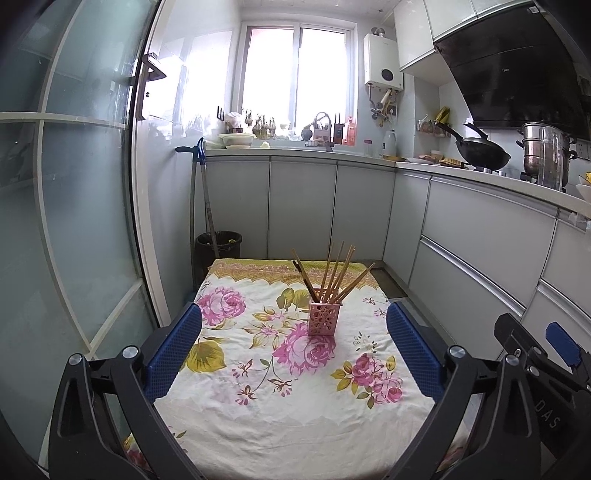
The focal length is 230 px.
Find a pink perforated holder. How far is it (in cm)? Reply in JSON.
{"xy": [323, 319], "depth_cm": 52.3}
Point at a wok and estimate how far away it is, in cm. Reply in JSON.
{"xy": [481, 152], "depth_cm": 77.3}
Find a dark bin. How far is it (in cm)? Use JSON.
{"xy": [224, 245], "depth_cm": 111.7}
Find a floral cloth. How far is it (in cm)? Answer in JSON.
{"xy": [263, 399], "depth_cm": 34.9}
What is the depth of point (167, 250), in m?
0.83
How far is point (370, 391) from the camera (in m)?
0.37
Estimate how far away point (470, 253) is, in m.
0.71
